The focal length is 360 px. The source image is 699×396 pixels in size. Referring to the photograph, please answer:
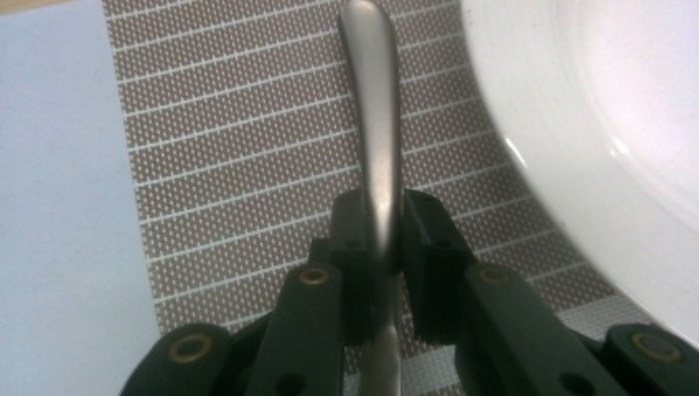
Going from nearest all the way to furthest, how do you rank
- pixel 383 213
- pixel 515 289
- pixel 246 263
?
pixel 515 289 < pixel 383 213 < pixel 246 263

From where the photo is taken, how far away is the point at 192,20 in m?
0.129

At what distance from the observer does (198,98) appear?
4.90 inches

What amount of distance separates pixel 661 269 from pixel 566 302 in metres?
0.033

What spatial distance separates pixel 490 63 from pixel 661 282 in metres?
0.066

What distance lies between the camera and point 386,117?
0.102m

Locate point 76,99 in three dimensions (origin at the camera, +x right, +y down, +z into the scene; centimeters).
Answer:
(-9.6, -3.5, 12.4)

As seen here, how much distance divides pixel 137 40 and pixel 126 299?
9.0 centimetres

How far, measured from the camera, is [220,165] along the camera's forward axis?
12.0cm

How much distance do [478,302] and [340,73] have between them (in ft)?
0.300

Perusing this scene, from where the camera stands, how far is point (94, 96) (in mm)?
124

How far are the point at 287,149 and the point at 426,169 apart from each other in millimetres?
47

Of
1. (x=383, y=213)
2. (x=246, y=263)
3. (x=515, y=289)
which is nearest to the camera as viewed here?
(x=515, y=289)

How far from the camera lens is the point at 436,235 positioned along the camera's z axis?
0.076 m

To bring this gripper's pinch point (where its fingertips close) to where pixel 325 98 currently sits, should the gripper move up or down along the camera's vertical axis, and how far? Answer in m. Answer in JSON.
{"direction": "up", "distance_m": 0.042}

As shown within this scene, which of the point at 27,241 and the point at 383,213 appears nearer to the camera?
the point at 383,213

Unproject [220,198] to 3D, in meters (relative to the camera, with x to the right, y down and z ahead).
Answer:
(-0.043, 0.000, 0.118)

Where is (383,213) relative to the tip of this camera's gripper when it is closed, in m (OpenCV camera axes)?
(-0.001, -0.003, -0.019)

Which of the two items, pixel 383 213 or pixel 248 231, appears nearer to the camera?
pixel 383 213

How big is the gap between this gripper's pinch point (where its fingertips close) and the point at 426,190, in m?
0.020

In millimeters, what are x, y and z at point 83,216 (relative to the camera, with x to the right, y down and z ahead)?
(-89, 6, 118)

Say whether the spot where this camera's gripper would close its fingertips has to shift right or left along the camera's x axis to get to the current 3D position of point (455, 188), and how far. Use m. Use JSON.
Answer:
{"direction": "right", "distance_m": 0.026}

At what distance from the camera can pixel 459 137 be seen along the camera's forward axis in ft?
0.401

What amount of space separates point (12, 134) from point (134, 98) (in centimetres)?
4.3

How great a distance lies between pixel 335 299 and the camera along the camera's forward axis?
6.3 centimetres

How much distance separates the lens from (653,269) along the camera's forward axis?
0.276 feet

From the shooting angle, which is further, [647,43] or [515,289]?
[647,43]
